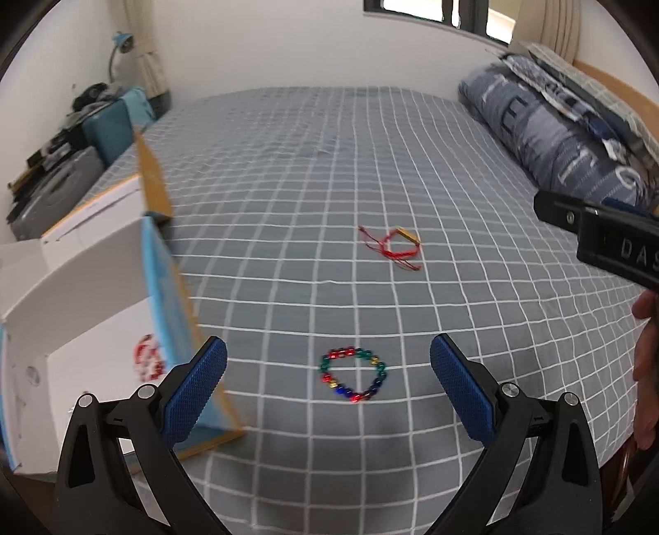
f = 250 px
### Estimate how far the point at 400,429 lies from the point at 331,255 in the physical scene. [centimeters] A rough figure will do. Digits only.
24

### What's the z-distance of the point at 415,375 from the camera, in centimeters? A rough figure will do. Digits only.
24

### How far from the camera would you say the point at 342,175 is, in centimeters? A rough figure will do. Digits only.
51

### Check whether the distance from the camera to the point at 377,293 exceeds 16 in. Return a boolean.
false

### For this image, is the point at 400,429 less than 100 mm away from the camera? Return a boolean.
false

